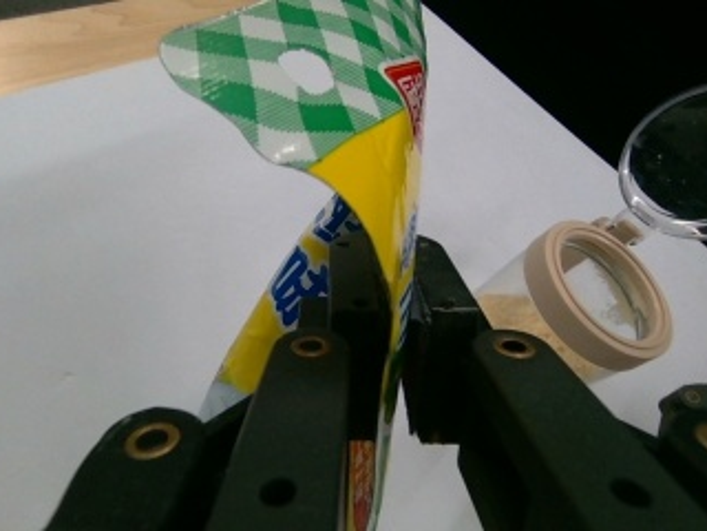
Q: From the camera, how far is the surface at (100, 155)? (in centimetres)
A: 27.1
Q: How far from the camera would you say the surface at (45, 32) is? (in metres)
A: 0.331
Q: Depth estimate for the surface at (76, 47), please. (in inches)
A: 13.2
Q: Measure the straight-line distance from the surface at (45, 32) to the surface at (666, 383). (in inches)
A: 20.6
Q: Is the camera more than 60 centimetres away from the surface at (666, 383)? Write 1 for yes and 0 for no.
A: 0
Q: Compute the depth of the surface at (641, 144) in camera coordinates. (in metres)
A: 0.251
